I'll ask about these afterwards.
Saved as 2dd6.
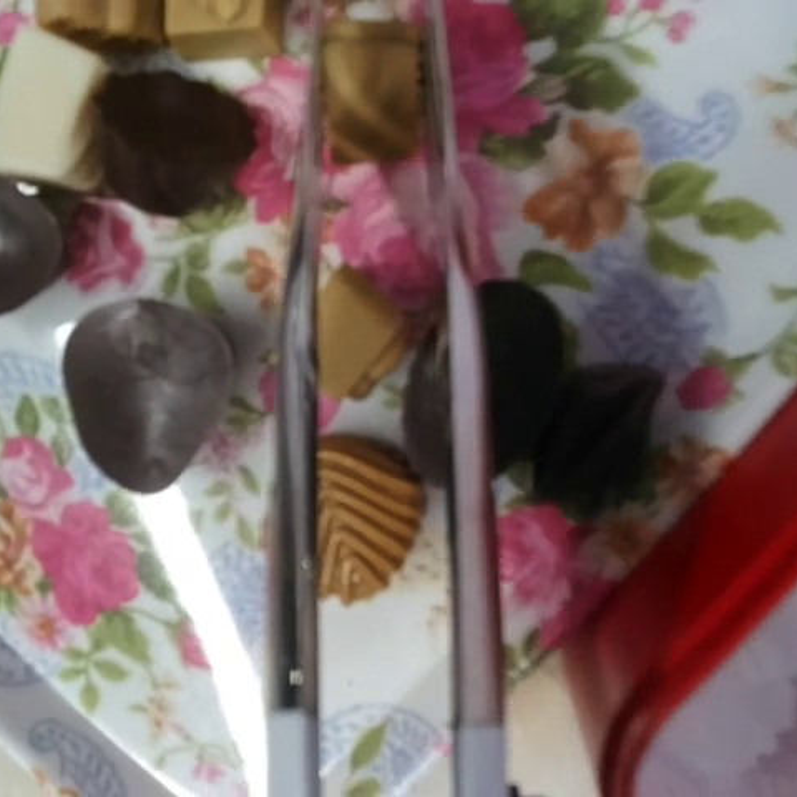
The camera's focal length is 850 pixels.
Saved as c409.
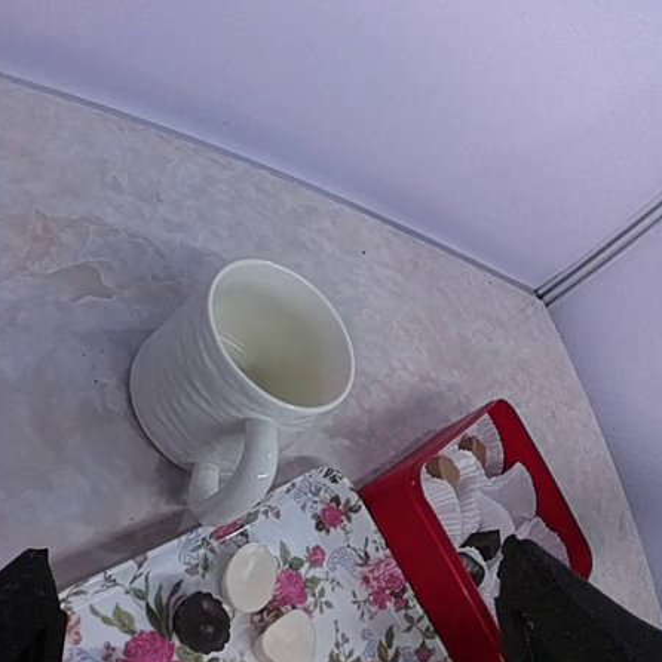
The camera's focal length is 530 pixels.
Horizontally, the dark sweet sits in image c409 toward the left.
